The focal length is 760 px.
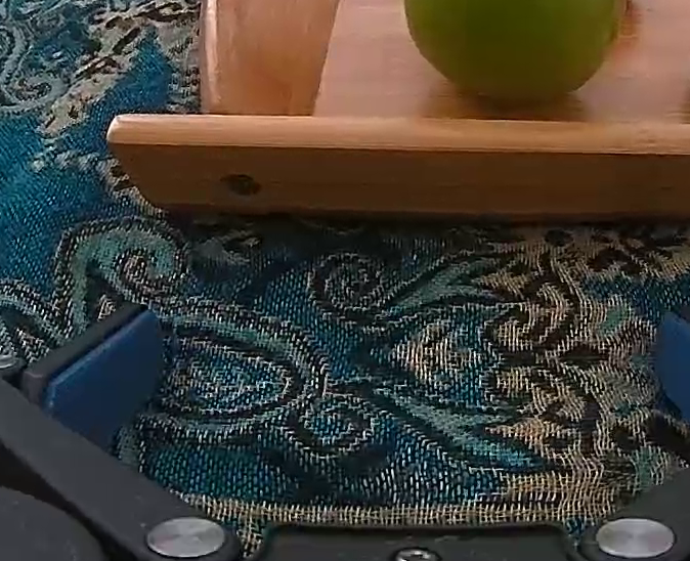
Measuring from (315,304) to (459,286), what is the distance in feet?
0.101

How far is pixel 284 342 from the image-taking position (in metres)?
0.156

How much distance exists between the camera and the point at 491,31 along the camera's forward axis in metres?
0.170

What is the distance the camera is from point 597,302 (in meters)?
0.158

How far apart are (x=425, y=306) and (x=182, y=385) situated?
53 mm

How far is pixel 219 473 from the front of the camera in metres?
0.135

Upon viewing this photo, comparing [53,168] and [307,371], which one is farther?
[53,168]

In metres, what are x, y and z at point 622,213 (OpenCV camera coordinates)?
(0.064, -0.014, 0.169)

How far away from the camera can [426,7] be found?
174 millimetres

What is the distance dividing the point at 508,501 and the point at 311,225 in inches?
3.18

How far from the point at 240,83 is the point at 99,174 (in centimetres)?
4.5

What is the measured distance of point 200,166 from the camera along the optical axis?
170mm

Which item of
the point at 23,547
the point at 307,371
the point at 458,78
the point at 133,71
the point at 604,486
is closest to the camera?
the point at 23,547

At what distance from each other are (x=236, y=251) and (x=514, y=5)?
85 millimetres

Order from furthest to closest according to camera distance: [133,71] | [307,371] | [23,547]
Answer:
[133,71] > [307,371] > [23,547]

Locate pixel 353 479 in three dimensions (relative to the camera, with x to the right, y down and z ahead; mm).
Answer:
(1, 36, 134)

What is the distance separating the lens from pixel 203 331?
15.9 centimetres

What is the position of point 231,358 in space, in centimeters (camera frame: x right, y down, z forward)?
(-2.3, 1.6, 15.4)

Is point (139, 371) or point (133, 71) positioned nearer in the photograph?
point (139, 371)

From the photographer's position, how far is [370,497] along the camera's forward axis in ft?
0.429

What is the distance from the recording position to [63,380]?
0.107 meters

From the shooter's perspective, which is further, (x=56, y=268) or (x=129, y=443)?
(x=56, y=268)

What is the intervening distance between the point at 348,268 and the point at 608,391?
62mm
